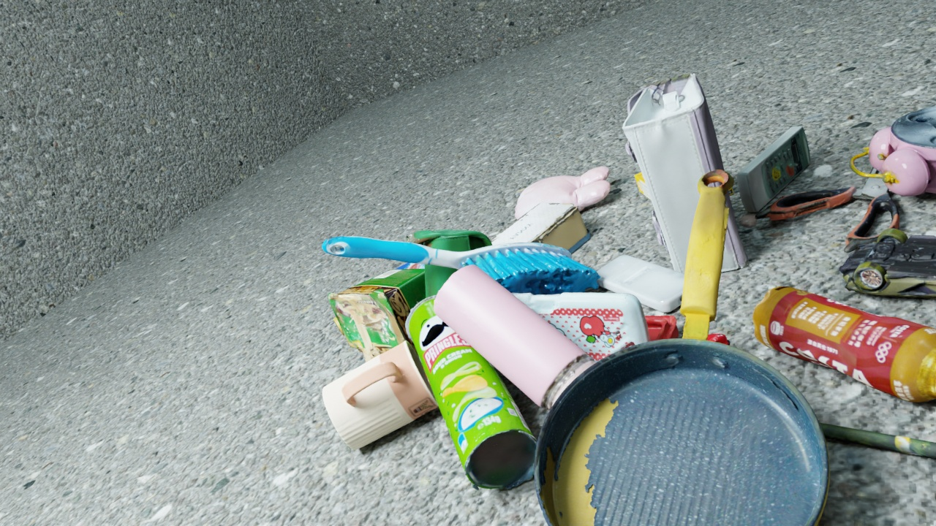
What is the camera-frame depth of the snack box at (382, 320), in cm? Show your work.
Edges: (334, 321), (424, 284)
Actual size across the line of sight ≈ 12.9 cm
Size in pixels = sqrt((424 - 334)^2 + (321 - 284)^2) = 97 px
Focal length ≈ 670 px
Depth = focal length * actual size / size in pixels = 670 * 12.9 / 97 = 89.1 cm
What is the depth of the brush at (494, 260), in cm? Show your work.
Edges: (335, 255), (586, 266)
Actual size across the line of sight ≈ 29.3 cm
Size in pixels = sqrt((586 - 335)^2 + (266 - 255)^2) = 251 px
Depth = focal length * actual size / size in pixels = 670 * 29.3 / 251 = 78.2 cm
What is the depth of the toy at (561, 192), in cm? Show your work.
Edges: (515, 205), (610, 184)
Actual size across the line of sight ≈ 15.4 cm
Size in pixels = sqrt((610 - 515)^2 + (205 - 184)^2) = 97 px
Depth = focal length * actual size / size in pixels = 670 * 15.4 / 97 = 106.4 cm
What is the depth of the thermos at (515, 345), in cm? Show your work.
Edges: (448, 278), (569, 384)
Actual size across the line of sight ≈ 15.2 cm
Size in pixels = sqrt((569 - 448)^2 + (384 - 278)^2) = 161 px
Depth = focal length * actual size / size in pixels = 670 * 15.2 / 161 = 63.3 cm
